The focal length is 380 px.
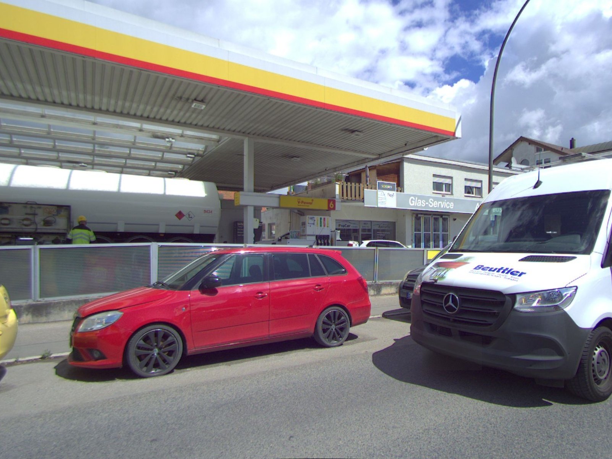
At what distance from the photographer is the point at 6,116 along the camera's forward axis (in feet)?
40.6

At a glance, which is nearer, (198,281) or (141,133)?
(198,281)

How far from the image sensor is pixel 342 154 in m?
17.3

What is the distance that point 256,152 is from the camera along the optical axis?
16985 mm

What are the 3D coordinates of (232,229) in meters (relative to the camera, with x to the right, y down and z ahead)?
(-4.99, -0.01, 25.87)

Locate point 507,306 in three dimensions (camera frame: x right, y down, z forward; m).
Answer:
(2.16, 0.79, 3.95)

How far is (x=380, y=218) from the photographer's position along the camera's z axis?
81.6ft

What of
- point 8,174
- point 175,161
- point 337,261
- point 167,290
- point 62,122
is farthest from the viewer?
point 175,161

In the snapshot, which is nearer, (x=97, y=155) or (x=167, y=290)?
(x=167, y=290)

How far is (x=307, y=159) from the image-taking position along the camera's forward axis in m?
18.5

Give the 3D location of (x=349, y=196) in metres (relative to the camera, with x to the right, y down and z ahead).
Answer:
(2.67, -1.92, 22.72)

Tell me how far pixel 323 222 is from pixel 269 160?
542 centimetres

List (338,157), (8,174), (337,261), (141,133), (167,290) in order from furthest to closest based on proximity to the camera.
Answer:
1. (338,157)
2. (141,133)
3. (8,174)
4. (337,261)
5. (167,290)

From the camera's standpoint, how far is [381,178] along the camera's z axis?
22285 mm

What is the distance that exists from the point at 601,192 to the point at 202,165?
18.4 m

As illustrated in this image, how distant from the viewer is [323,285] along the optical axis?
5574mm

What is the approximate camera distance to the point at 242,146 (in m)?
13.7

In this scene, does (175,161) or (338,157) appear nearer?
(338,157)

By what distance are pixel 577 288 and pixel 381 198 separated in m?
18.8

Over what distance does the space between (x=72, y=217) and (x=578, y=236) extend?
13363mm

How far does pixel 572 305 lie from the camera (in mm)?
3555

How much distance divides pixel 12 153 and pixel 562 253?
71.0ft

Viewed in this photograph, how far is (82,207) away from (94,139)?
166 inches
